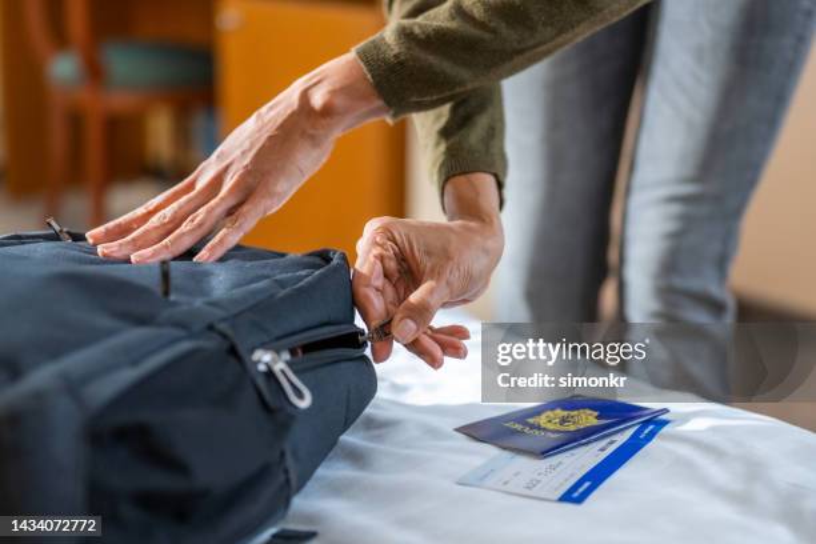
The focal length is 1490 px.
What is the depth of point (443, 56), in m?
1.10
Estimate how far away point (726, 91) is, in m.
1.41
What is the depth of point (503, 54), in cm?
110.8
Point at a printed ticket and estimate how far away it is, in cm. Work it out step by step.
Position in the image: (564, 467)
Edges: (460, 483), (668, 422)
Size in pixels = sqrt((668 - 460)^2 + (483 - 422)^2) = 217 px
Real size ≈ 13.9 cm
Depth = focal length * real size / size in pixels = 1490 * 13.9 / 217 = 95.4 cm
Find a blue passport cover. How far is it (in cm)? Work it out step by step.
Position in the image: (558, 426)
Edges: (459, 431), (667, 410)
Size in pixels = sqrt((667 - 459)^2 + (431 - 410)^2) = 209 px
Real size ≈ 14.3 cm
Depth = focal length * real size / size in pixels = 1490 * 14.3 / 209 = 101.9 cm
